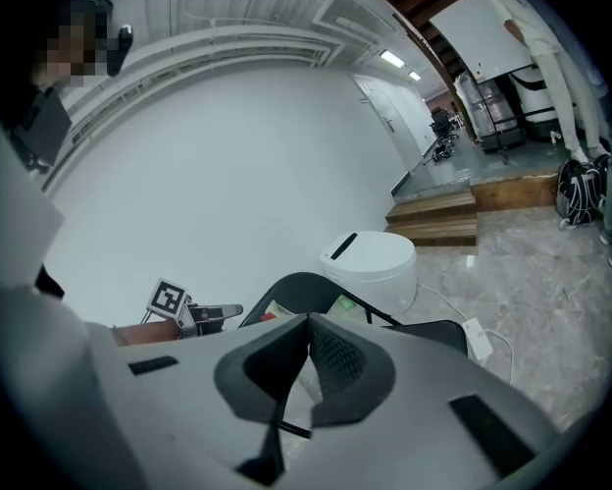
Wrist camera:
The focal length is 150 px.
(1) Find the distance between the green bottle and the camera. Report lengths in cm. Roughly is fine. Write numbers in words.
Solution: No green bottle in this image.
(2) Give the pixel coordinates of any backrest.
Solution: column 296, row 287
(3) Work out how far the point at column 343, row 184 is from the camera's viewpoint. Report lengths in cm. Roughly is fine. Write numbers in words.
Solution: One hundred forty-seven centimetres.
